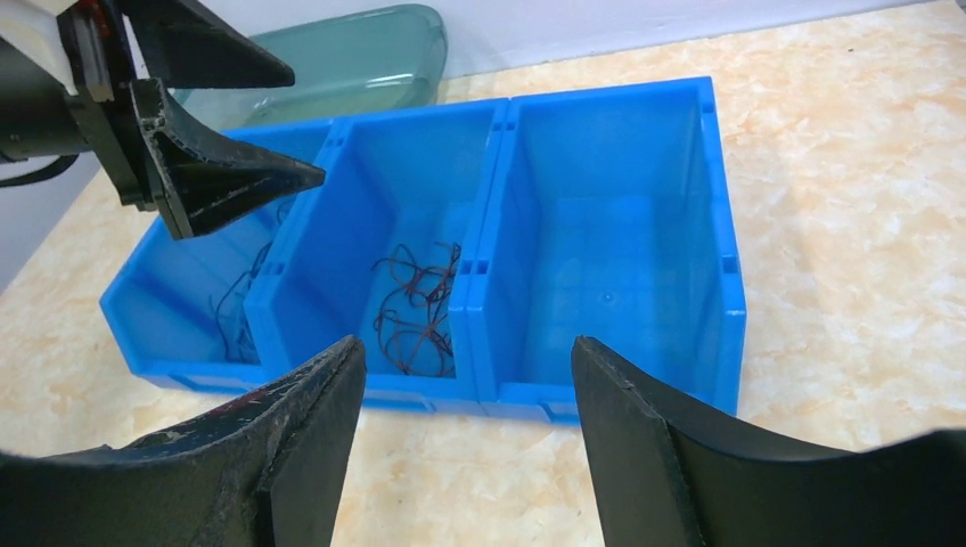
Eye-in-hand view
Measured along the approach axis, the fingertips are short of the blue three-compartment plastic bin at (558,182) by 27.5 centimetres.
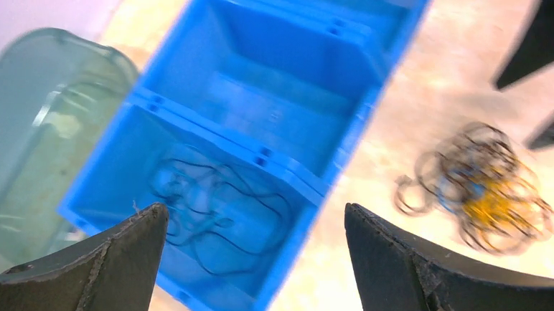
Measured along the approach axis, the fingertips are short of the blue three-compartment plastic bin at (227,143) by 13.5 centimetres.
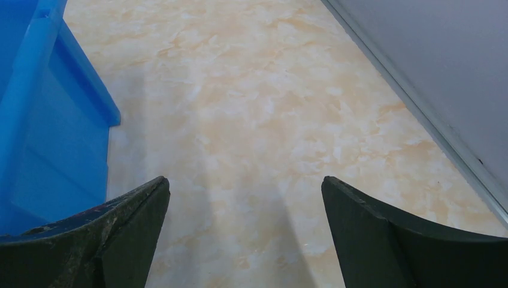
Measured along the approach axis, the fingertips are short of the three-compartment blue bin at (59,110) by 4.0 centimetres.
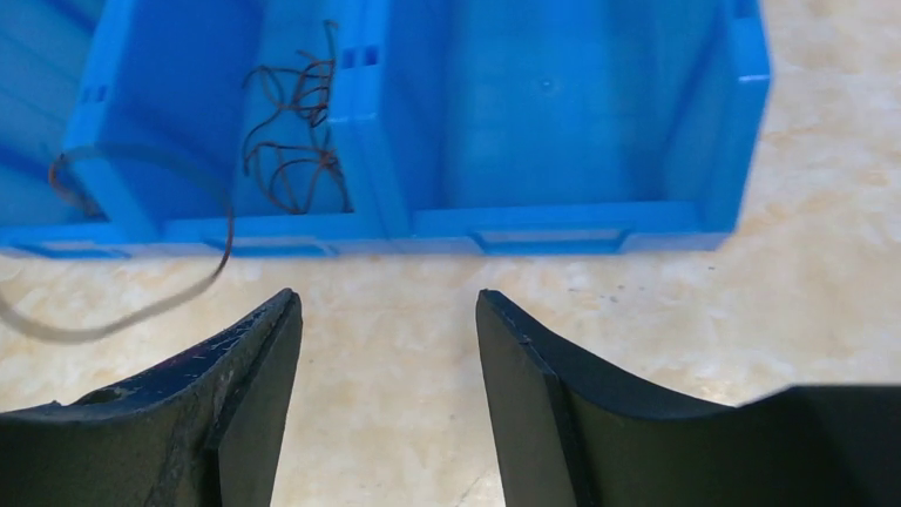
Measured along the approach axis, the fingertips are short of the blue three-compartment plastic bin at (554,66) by 20.0 centimetres.
